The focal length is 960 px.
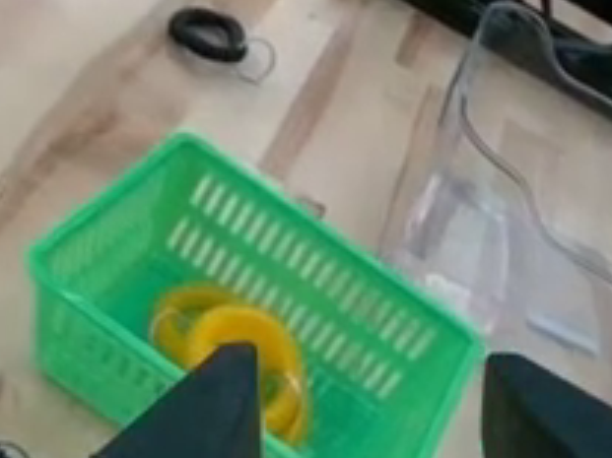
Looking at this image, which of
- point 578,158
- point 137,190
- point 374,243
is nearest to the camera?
point 137,190

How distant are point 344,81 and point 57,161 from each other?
0.758 ft

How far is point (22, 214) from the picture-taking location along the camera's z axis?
1.364ft

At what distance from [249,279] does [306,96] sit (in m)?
0.199

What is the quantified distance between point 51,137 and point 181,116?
82 mm

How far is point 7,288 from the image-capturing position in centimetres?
38.6

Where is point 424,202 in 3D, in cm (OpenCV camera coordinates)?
(6.8, -1.5, 55.5)

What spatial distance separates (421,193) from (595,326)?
0.408ft

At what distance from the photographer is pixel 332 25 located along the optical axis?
66.8cm

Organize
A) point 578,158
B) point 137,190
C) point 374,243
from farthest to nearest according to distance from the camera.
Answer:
point 578,158
point 374,243
point 137,190

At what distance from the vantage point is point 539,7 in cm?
85.4

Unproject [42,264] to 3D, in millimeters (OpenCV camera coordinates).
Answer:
(-91, 12, 331)

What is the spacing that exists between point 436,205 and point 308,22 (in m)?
0.178

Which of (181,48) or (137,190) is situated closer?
(137,190)

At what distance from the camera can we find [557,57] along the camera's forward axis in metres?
0.750

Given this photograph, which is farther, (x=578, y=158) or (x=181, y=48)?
(x=578, y=158)

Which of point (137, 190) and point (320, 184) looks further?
point (320, 184)

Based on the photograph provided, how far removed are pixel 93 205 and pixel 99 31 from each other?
0.717ft

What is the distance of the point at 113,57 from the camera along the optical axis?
53.3cm

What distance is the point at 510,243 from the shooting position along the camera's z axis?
56.3 centimetres

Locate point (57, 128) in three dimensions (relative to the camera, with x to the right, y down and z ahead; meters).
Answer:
(-0.122, -0.049, 0.469)

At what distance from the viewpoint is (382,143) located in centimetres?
59.0

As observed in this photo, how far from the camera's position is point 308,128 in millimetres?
565
